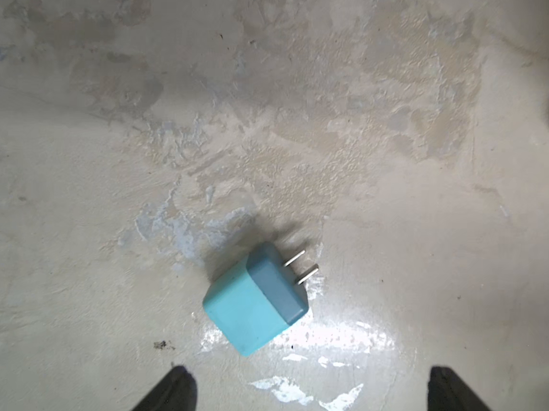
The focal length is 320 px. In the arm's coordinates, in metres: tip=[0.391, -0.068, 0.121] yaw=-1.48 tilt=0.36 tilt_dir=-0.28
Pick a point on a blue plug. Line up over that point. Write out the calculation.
Blue plug: at (254, 301)
Spot straight below the gripper: (295, 281)
Gap right in the image ≈ -0.022 m
Gap up in the image ≈ -0.007 m
Image right, in the arm's axes = (cos(yaw), sin(yaw)) = (cos(-1.48), sin(-1.48)) = (0.091, -0.996)
Image up, in the arm's axes = (-sin(yaw), cos(yaw)) = (0.996, 0.091)
Move = gap right × image right + gap up × image up = -0.022 × (0.091, -0.996) + (-0.007) × (0.996, 0.091) = (-0.009, 0.021) m
Goal = tip + move = (0.391, -0.068) + (-0.009, 0.021) = (0.382, -0.047) m
Distance to move = √((-0.009)² + 0.021²) = 0.023 m
Lined up already (within 0.02 m)? 0.023 ≥ 0.02, so no
